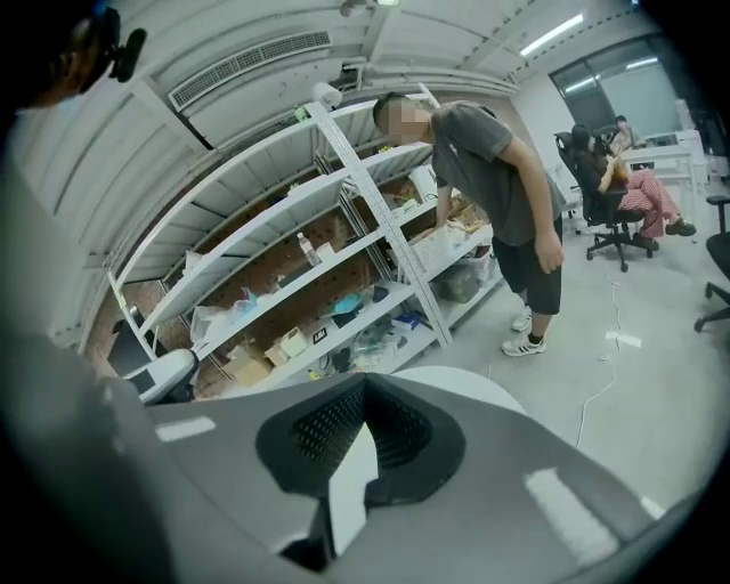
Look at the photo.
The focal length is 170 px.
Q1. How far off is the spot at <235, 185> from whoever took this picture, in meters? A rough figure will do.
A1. 0.92 m or so.

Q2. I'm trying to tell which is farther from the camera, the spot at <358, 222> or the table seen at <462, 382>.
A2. The spot at <358, 222> is the more distant one.

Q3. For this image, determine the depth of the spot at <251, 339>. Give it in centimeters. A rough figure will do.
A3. I'd say 105 cm.

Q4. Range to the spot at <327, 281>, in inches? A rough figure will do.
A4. Maybe 62 in.

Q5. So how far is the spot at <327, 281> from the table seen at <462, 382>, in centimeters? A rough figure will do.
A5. The distance is about 140 cm.

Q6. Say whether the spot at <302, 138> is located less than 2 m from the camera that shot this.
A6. yes

